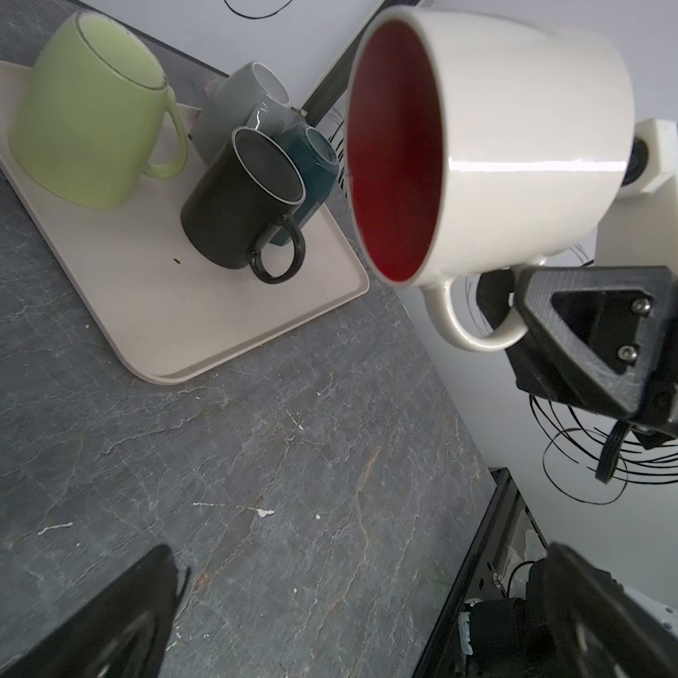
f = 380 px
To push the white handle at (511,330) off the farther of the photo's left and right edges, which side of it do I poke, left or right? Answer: Right
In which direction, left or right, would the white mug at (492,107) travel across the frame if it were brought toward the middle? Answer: Left
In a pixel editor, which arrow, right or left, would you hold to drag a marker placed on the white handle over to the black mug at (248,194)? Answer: Left
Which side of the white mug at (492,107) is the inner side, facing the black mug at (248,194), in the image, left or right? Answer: Left
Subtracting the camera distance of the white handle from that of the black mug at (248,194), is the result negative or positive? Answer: Positive
